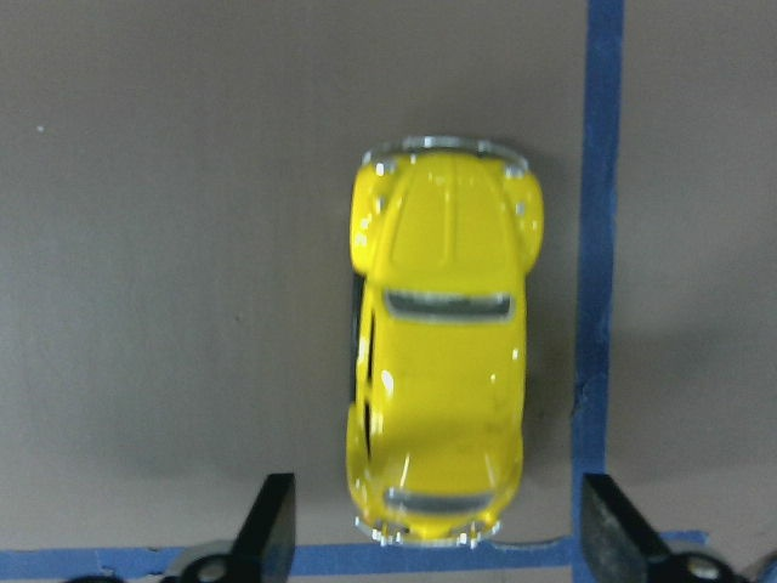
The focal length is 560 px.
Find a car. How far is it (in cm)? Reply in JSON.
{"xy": [446, 207], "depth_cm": 13.3}
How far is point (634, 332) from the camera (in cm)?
17.0
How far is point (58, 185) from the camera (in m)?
0.16
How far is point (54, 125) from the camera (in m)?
0.16
